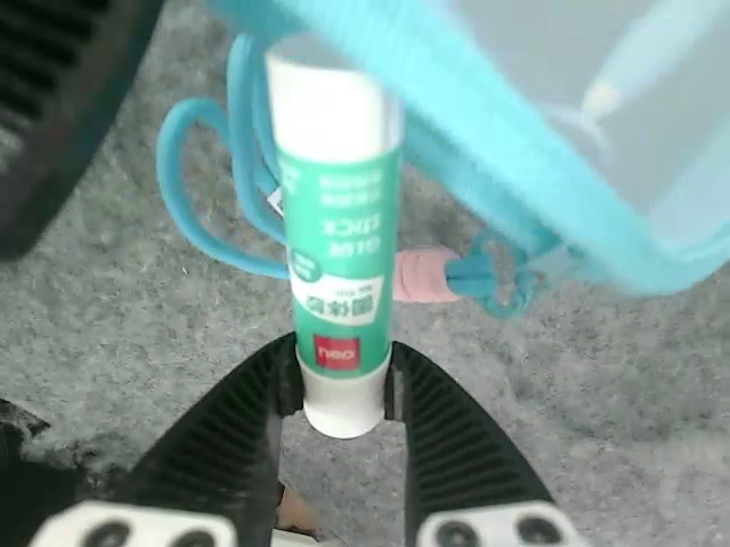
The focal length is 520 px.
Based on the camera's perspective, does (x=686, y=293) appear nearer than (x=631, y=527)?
Yes

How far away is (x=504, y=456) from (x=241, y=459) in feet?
0.152

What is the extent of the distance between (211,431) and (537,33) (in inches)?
5.47

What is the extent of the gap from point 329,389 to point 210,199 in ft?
0.307

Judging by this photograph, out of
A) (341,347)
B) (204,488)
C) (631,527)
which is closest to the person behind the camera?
(204,488)

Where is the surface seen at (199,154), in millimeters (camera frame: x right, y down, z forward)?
(-54, -38, 175)

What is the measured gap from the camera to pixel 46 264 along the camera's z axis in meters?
0.199

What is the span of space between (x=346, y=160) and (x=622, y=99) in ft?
0.361

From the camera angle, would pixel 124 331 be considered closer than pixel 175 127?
No

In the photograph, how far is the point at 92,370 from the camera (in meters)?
0.226

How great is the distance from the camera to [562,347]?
20.9 cm

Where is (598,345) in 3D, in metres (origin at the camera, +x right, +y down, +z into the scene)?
(0.096, 0.031, 0.208)

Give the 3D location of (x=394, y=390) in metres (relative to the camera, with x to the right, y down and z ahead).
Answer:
(0.008, 0.029, 0.122)

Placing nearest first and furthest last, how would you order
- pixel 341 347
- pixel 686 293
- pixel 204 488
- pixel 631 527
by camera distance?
1. pixel 204 488
2. pixel 341 347
3. pixel 686 293
4. pixel 631 527

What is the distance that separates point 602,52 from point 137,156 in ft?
0.496

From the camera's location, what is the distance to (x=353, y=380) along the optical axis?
11.9 cm

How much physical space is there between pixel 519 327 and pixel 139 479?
156 millimetres

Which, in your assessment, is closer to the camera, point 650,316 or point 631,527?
point 650,316

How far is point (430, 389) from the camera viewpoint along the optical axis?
0.368 ft

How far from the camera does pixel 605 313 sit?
0.200 meters

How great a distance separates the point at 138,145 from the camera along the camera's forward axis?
174 millimetres

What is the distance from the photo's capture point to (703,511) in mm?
255

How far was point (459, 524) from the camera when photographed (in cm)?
7.7
